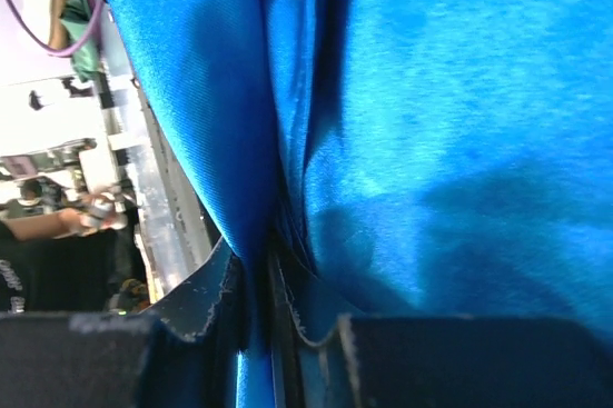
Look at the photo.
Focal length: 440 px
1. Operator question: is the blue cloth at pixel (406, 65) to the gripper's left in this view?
No
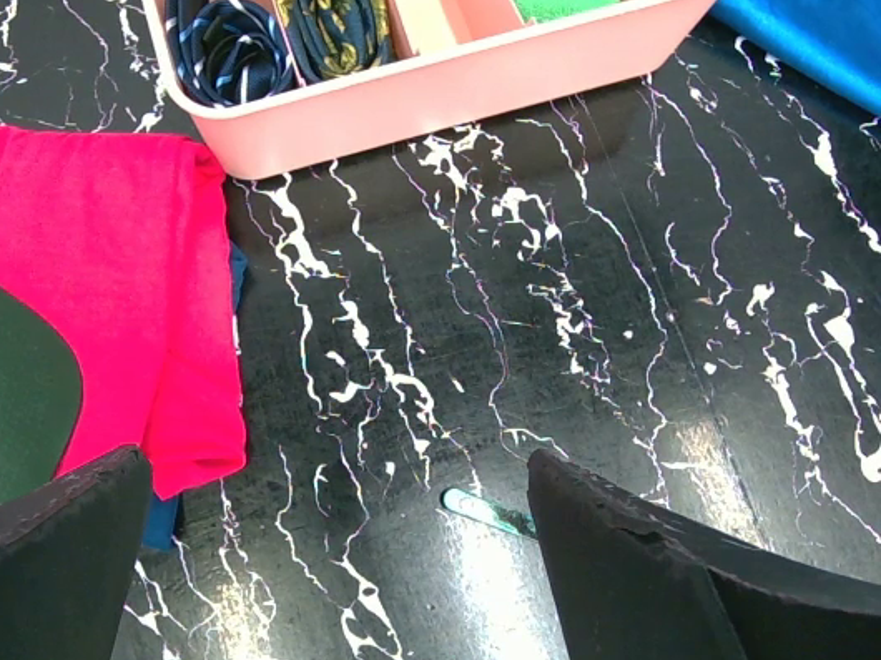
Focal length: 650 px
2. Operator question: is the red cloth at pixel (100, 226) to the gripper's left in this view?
Yes
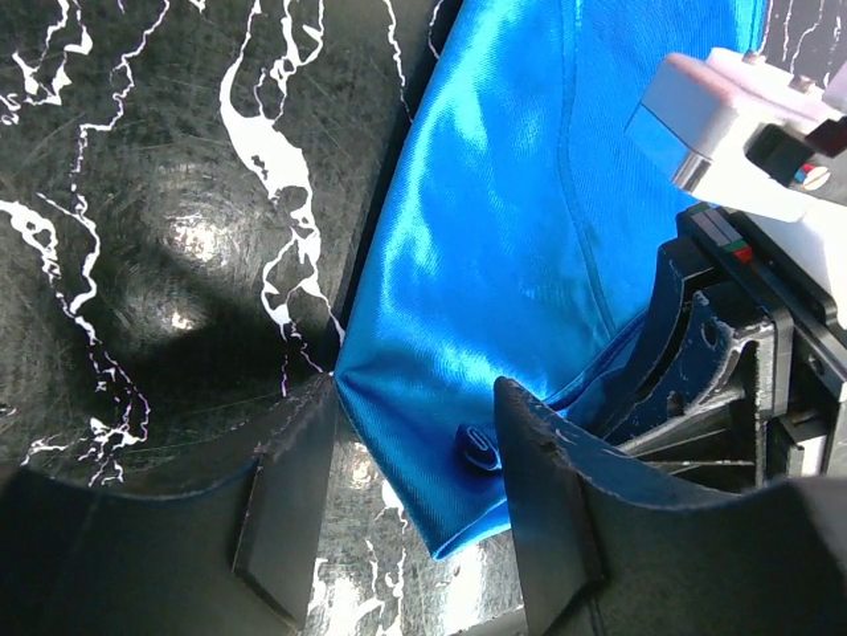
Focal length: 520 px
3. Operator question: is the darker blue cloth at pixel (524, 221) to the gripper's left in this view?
No
